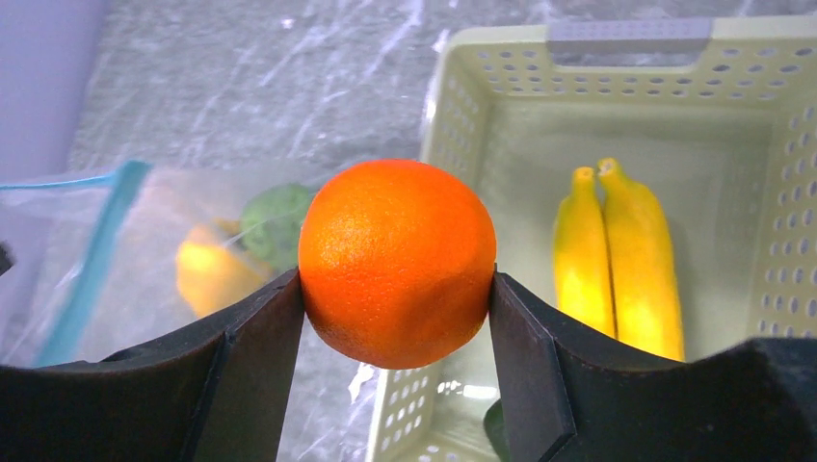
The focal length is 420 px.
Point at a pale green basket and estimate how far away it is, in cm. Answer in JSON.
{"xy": [463, 115], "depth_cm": 29.4}
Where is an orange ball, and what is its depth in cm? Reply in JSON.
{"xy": [397, 261], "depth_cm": 12.2}
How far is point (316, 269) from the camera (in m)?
0.13
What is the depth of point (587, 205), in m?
0.25
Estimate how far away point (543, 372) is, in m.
0.09
